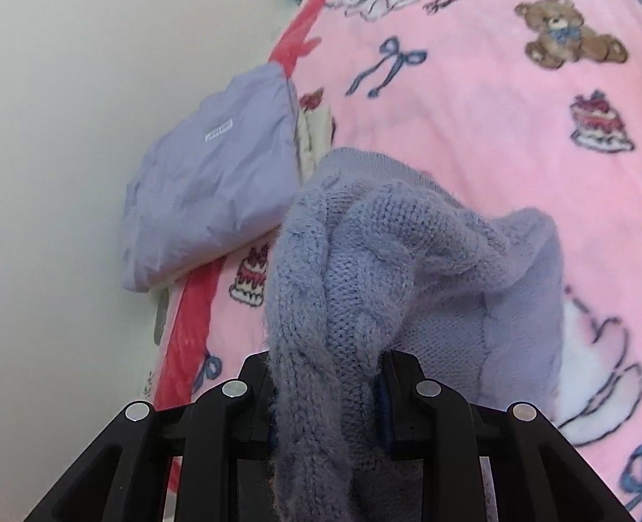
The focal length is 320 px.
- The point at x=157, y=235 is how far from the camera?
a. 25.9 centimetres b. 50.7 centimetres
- b. 50.7 centimetres
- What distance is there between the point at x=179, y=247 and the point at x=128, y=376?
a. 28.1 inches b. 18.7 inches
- b. 18.7 inches
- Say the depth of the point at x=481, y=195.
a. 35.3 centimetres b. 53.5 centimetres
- a. 35.3 centimetres
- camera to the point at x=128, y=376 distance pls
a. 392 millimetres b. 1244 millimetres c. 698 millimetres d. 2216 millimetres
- c. 698 millimetres
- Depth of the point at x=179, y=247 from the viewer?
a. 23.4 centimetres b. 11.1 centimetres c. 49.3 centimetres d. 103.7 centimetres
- c. 49.3 centimetres
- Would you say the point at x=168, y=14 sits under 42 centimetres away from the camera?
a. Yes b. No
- b. No
